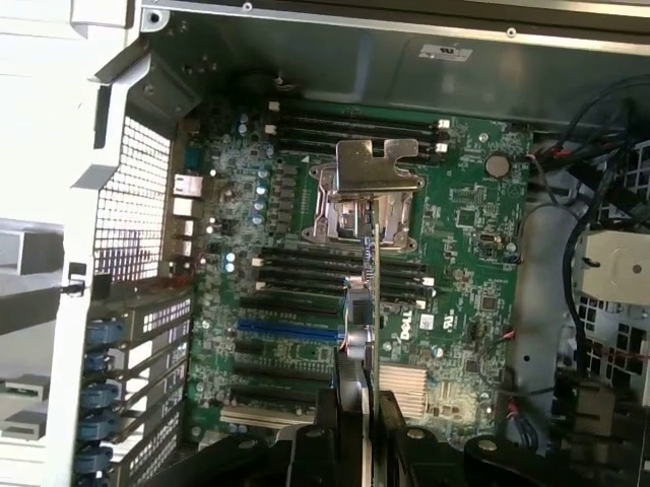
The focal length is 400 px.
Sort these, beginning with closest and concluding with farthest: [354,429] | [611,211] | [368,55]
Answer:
[354,429] < [368,55] < [611,211]

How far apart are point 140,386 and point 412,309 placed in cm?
22.4

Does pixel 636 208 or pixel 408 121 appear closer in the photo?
pixel 636 208

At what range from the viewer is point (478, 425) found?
0.352m

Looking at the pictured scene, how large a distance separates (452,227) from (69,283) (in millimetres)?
286

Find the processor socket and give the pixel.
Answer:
[349, 218]

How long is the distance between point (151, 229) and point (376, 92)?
20.9 cm

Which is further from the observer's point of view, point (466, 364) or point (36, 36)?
point (36, 36)

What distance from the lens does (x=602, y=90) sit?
26.2 cm

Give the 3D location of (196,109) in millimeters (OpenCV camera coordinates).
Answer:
(-108, -117, 335)

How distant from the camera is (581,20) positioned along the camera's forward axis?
0.201 meters

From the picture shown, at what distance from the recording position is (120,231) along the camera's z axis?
0.257 m

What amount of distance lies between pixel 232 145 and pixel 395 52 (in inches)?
6.71

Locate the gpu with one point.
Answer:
(373, 305)

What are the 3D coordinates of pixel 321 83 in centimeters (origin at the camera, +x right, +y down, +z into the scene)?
(-0.2, -13.4, 32.5)

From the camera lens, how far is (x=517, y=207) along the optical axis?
1.129 feet

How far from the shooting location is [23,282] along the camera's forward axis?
38.4cm

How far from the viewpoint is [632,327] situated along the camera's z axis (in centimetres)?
28.7

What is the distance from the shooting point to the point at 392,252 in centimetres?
35.2
